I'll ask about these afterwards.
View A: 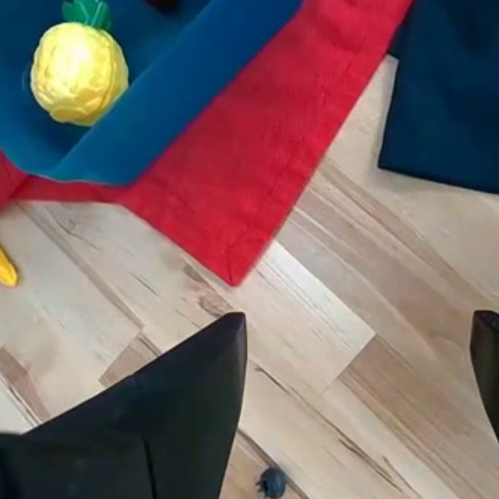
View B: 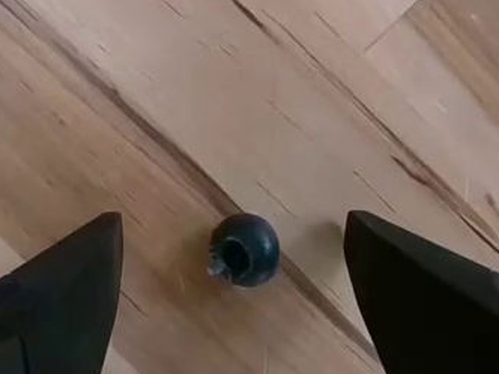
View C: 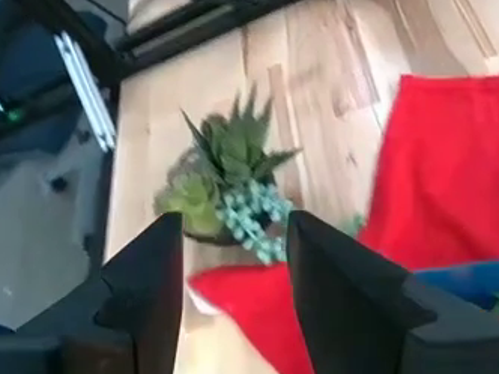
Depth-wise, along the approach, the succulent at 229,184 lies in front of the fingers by 25.9 centimeters.
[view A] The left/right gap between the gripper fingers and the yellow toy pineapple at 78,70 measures 13.5 centimeters to the left.
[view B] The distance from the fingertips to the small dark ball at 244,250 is 1.0 centimeters.
